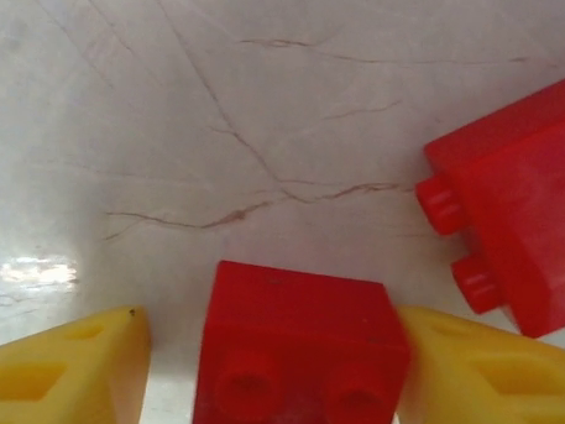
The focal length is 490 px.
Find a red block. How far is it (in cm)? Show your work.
Position in the image: (307, 350)
Edge pixels: (202, 351), (405, 376)
Span in the image = sqrt((405 - 202)^2 + (376 - 351)^2) = 205 px
Real span: about 3.0 cm
Distance from the camera = focal length * real span / span in the image = 490 * 3.0 / 205 = 7.2 cm
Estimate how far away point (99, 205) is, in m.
0.088
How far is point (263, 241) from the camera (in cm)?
8.8
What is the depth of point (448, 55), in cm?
7.9
